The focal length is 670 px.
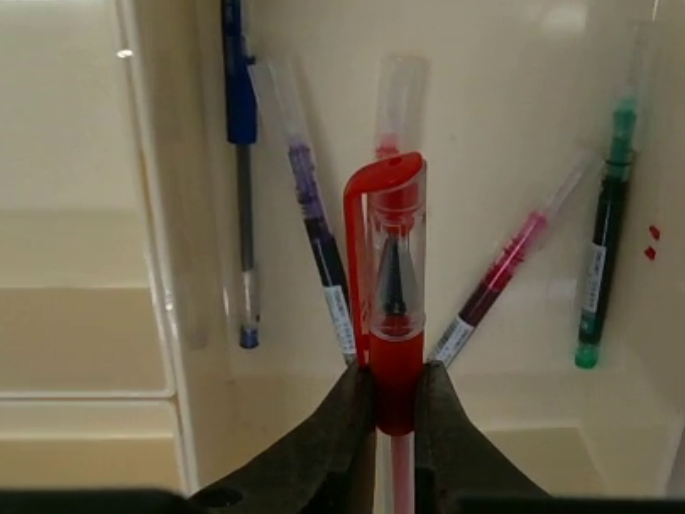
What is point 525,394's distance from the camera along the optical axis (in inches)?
11.46

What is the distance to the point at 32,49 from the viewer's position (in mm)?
236

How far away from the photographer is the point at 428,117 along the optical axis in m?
0.240

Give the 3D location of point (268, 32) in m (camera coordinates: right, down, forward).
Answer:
(-0.024, -0.075, 0.230)

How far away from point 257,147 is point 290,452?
16.9 centimetres

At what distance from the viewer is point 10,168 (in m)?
0.253

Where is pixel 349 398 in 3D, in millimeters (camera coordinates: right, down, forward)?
(1, 25, 115)

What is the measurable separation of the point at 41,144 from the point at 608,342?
230 mm

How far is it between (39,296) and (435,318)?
0.505ft

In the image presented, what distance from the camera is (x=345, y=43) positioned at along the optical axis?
230 millimetres

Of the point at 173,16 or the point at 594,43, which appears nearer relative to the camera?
the point at 173,16

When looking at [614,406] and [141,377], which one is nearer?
[141,377]

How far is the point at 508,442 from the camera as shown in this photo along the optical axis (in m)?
0.293

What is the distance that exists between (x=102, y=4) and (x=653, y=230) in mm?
201

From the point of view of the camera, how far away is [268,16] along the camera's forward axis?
0.228 meters

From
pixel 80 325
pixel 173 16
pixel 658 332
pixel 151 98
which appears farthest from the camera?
pixel 80 325

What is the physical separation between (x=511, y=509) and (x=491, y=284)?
236mm

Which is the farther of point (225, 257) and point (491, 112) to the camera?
point (225, 257)

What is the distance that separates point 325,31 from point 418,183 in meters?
0.128

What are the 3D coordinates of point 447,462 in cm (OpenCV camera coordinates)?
(1.4, 2.7, 8.5)

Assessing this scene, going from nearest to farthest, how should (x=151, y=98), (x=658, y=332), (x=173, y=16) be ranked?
(x=151, y=98), (x=173, y=16), (x=658, y=332)

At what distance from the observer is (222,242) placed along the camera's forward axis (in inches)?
10.27

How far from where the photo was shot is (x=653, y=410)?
0.224 metres
